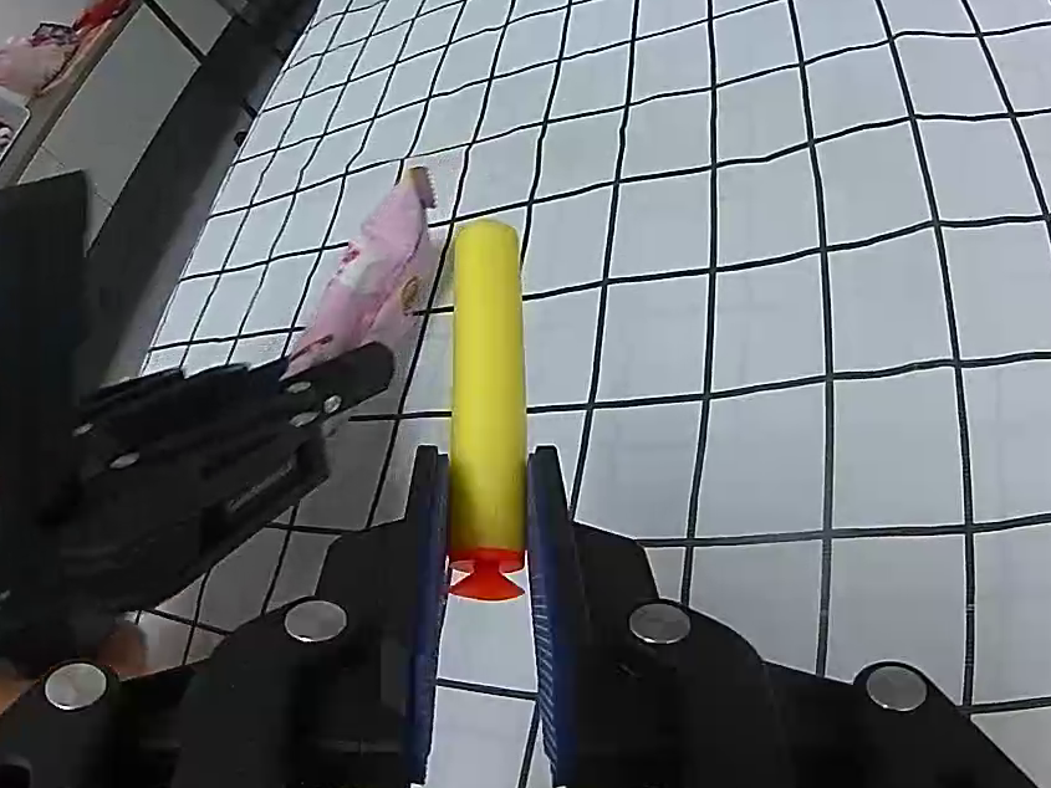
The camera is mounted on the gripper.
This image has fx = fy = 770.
<question>quick one: does the cloth at pixel column 974, row 259 move right or left to get to the yellow foam dart? Return JSON.</question>
<answer>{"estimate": "left"}</answer>
<question>which direction in depth does the cloth at pixel column 974, row 259 travel to get to the yellow foam dart: farther from the camera or closer to it? Return JSON.</question>
<answer>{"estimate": "closer"}</answer>
